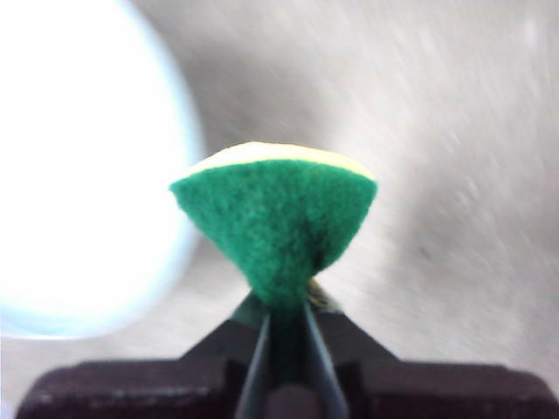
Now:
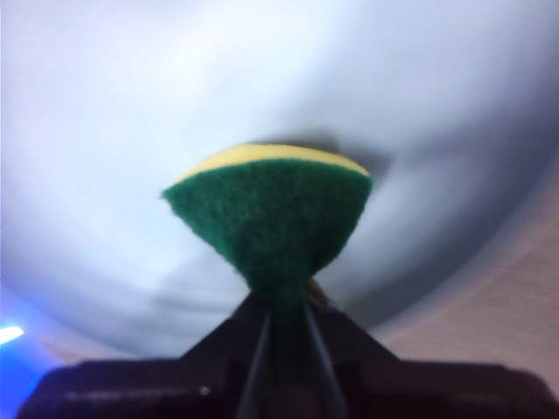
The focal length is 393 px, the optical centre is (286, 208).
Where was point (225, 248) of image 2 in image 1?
moved
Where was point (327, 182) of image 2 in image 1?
moved
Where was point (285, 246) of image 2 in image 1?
moved
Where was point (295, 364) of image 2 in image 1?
on the gripper
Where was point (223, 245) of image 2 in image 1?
moved
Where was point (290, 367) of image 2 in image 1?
on the gripper
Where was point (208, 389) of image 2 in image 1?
on the gripper
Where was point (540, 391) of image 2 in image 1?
on the gripper
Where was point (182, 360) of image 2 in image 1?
on the gripper
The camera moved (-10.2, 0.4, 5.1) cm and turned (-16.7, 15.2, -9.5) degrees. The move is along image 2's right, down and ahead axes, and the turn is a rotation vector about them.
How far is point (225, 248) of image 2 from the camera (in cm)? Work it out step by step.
In image 1: it moved, so can't triangulate
Depth by eye ≈ 12.3 cm
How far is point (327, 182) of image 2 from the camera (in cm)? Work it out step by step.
In image 1: it moved, so can't triangulate
Depth by eye ≈ 12.7 cm
